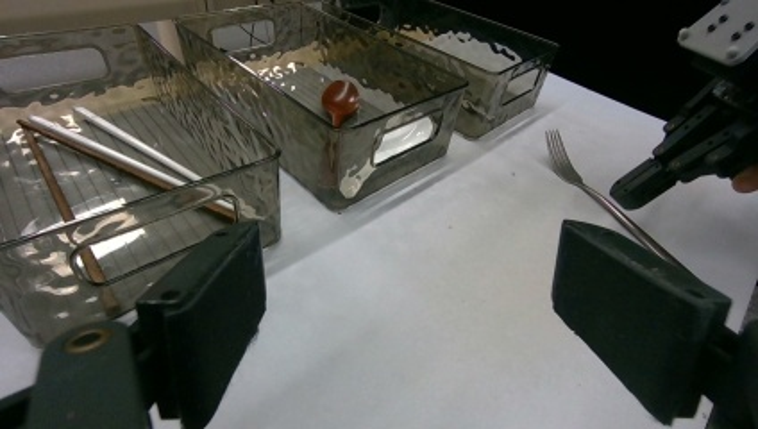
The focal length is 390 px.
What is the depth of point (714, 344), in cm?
6.3
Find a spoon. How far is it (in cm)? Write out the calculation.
Location: (340, 93)
Edge pixels: (329, 111), (354, 86)
Apparent size = sqrt((354 - 329)^2 + (111 - 86)^2) = 35 px
Actual size: about 3.8 cm
Depth = focal length * actual size / apparent size = 390 * 3.8 / 35 = 42.3 cm
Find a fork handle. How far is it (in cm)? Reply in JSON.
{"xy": [635, 229], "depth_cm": 34.0}
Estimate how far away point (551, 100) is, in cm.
51.9
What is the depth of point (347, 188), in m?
0.30
